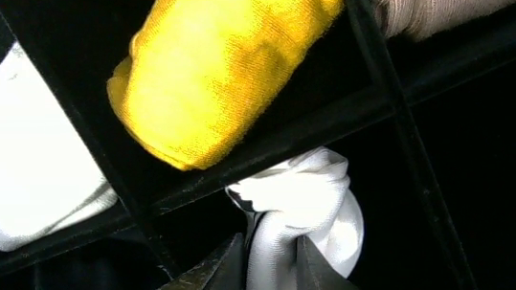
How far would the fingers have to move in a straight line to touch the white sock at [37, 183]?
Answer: 9.1 cm
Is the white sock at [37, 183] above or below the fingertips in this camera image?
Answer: above
